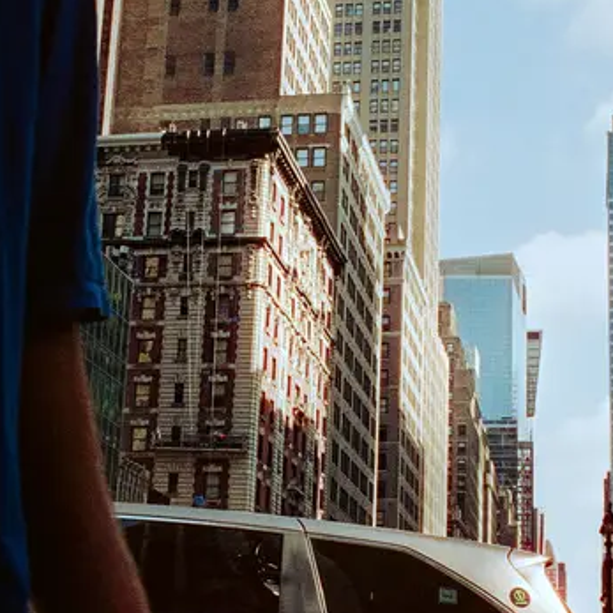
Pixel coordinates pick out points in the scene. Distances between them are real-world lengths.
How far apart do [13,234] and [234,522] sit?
612 cm

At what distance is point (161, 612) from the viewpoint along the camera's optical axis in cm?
710

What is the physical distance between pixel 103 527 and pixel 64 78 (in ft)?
1.46

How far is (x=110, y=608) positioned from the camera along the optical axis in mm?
1391

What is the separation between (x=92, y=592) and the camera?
1.40 meters

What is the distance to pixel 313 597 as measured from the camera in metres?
7.12

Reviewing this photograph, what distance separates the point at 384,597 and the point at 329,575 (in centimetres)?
30

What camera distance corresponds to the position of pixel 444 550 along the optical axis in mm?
7271

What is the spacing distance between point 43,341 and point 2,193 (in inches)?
8.1

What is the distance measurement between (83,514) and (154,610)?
5790mm

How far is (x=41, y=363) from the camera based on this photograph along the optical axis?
1.43 metres

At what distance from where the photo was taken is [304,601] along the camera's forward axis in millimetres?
7114

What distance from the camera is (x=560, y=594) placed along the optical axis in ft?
24.2

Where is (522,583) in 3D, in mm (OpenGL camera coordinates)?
(1090, -1405, -7218)

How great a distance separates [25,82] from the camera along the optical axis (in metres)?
1.33

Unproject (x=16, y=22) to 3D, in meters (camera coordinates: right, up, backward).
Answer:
(-0.26, 0.26, -1.32)

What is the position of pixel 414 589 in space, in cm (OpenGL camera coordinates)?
(54, -142, -719)

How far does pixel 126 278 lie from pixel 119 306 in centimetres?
153
